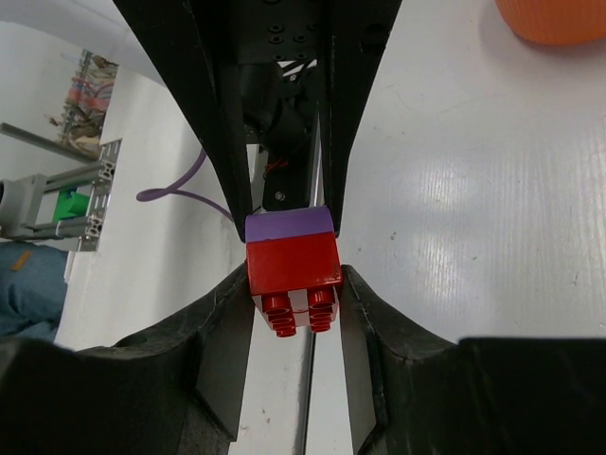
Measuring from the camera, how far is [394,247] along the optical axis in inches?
15.23

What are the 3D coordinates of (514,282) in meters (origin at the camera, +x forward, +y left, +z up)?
(0.318, -0.175, -0.049)

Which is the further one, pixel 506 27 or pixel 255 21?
pixel 506 27

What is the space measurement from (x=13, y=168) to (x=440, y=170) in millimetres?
2056

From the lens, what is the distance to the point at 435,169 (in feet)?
1.26

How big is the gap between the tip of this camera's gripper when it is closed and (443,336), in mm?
242

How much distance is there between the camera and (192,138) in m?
0.64

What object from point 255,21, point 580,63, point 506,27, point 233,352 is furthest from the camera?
point 506,27

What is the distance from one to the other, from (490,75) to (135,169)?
0.63m

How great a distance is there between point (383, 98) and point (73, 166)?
198.6 centimetres

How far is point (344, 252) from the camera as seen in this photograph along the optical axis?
41.9 cm

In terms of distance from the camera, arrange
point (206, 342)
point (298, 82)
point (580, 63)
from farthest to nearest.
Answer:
1. point (298, 82)
2. point (580, 63)
3. point (206, 342)

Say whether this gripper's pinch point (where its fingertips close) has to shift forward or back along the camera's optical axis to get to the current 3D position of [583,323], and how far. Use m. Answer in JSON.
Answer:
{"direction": "forward", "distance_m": 0.135}

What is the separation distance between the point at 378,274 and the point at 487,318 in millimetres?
111

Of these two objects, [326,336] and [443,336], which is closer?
[443,336]

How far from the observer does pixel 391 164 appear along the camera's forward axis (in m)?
0.41

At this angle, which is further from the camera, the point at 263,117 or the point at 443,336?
the point at 263,117

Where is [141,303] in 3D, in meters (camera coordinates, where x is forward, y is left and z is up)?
(0.610, 0.279, -0.129)

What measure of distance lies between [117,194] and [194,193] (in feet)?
0.78

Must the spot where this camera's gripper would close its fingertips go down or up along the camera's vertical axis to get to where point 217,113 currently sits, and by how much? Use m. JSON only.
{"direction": "up", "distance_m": 0.054}

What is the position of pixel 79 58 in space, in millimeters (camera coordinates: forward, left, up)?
(1981, 1250, 900)

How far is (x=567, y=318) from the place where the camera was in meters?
0.29

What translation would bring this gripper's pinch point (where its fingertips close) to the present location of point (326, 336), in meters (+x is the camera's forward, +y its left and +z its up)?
(0.255, -0.022, -0.103)

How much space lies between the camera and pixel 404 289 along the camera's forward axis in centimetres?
37.0

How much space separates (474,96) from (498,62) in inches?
1.58

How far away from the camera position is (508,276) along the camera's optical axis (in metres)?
0.32

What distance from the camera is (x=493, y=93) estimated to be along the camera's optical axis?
36.9 cm
